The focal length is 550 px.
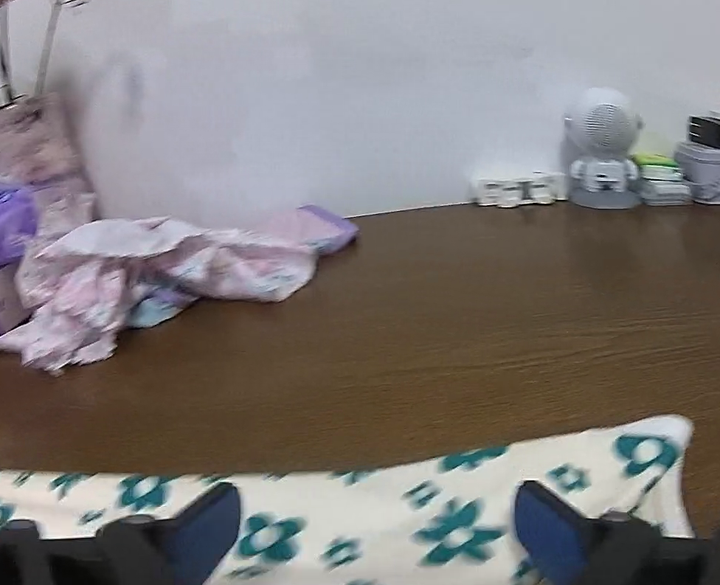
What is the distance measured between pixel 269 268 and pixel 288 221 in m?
0.172

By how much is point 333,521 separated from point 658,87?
62.8 cm

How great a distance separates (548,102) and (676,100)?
0.170 m

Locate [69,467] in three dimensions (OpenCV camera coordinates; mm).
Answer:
(-170, 97, 278)

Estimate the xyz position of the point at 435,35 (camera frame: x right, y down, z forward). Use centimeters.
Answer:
(8.3, -29.7, 58.3)

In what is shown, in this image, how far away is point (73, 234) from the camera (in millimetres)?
431

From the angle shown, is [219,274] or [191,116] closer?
[219,274]

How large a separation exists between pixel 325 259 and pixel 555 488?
0.378 m

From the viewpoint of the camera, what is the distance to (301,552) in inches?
7.28

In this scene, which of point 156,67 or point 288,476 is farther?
point 156,67

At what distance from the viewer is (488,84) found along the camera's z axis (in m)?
0.598

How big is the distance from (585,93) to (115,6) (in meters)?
0.577

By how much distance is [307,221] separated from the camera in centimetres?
61.4

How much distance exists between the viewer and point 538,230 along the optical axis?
0.516 meters

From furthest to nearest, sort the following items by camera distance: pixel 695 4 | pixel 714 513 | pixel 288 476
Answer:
pixel 695 4 > pixel 288 476 > pixel 714 513

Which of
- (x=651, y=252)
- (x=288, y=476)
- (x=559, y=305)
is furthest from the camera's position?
(x=651, y=252)

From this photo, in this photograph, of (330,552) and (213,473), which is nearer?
(330,552)

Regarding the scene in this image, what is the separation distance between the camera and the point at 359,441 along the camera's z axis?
0.265m

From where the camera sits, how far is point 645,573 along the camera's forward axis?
2.77 inches

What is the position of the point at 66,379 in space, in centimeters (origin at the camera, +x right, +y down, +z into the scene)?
(-23.1, 6.2, 38.5)

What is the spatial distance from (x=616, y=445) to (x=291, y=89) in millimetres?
556

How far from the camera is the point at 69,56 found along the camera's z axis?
0.618 m

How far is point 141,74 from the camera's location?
0.625 meters
